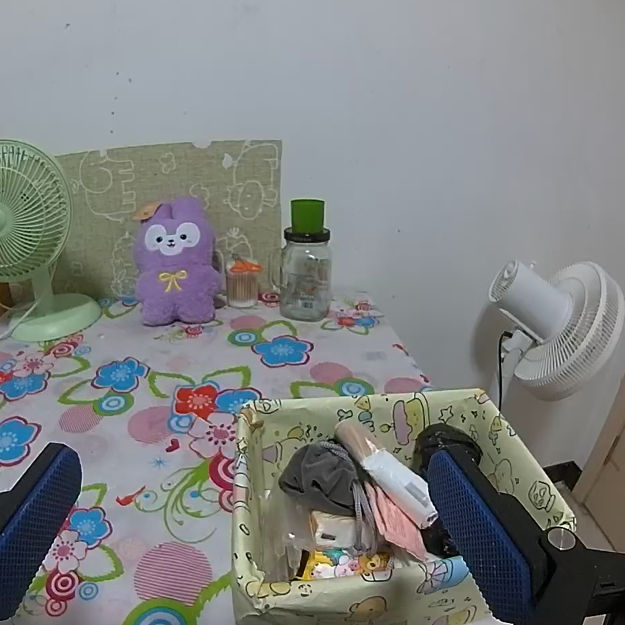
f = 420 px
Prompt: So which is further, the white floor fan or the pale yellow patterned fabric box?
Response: the white floor fan

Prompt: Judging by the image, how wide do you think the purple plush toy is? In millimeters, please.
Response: 128 millimetres

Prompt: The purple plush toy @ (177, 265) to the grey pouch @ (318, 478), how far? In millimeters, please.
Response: 473 millimetres

